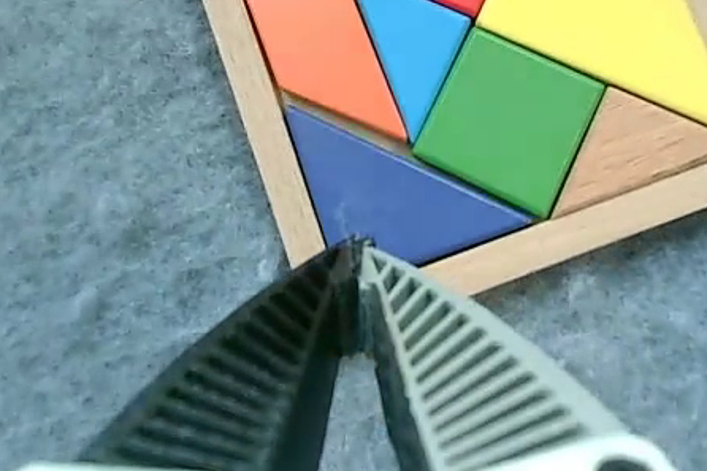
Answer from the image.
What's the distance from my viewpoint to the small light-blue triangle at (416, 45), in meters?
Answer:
0.177m
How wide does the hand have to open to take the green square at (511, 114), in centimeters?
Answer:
3.5cm
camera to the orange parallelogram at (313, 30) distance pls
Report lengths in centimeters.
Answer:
18.0cm
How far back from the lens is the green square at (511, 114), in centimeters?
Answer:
17.1cm
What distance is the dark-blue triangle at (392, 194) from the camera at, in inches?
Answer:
6.8in
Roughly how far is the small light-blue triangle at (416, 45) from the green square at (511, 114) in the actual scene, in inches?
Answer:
1.1in
